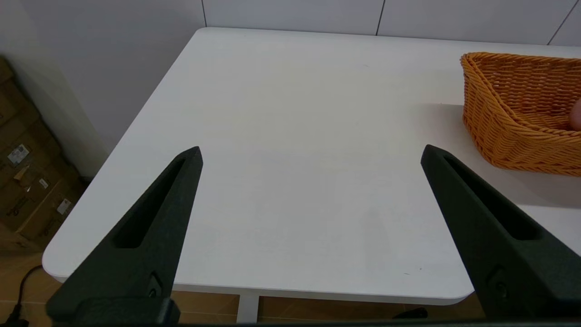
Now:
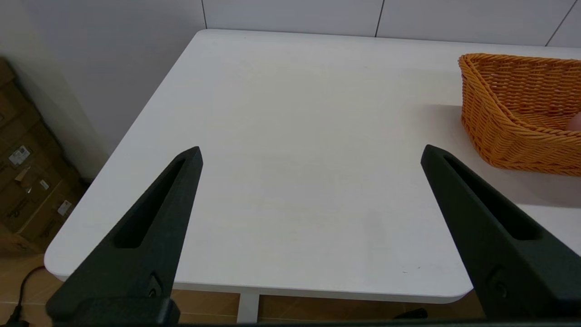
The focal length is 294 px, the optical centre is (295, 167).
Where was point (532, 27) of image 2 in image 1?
[534, 26]
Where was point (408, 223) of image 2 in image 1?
[409, 224]
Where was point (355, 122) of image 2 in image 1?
[355, 121]
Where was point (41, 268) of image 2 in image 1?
[41, 267]
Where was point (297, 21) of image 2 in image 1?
[297, 19]
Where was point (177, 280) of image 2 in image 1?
[176, 281]
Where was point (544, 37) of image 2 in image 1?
[545, 36]
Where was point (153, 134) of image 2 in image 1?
[152, 133]
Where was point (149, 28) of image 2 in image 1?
[149, 26]
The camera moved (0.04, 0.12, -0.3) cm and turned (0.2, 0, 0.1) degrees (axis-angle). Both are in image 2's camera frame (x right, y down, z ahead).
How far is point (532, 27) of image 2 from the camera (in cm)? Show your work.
Match in image 1: (534, 26)
Lens distortion: small
Corrected for the turn = (534, 26) rotated by (-0.2, 0, -0.1) degrees = (533, 27)
Disparity in x = 533 − 532 = 1 px, too small to triangulate
Depth ≈ 67.5 cm
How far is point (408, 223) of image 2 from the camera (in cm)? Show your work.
Match in image 1: (409, 224)
Lens distortion: small
Corrected for the turn = (409, 224) rotated by (-0.2, 0, -0.1) degrees = (409, 225)
Disparity in y = 225 − 223 = 2 px, too small to triangulate
Depth ≈ 32.4 cm
